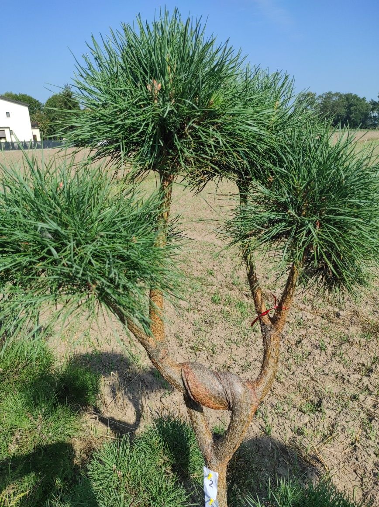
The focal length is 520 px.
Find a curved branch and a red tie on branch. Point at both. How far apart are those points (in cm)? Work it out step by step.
Curved branch: pixel (275, 336), depth ≈ 120.4 cm
Red tie on branch: pixel (268, 310), depth ≈ 117.7 cm
Offset in the image plane ≈ 6.6 cm
Depth offset = 120.4 - 117.7 = 2.7 cm
Total distance = √(offset in the image plane² + depth offset²) = √(6.6² + 2.7²) = 7.1 cm
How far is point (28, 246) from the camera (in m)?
0.851
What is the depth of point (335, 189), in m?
0.924
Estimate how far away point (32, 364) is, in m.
1.708
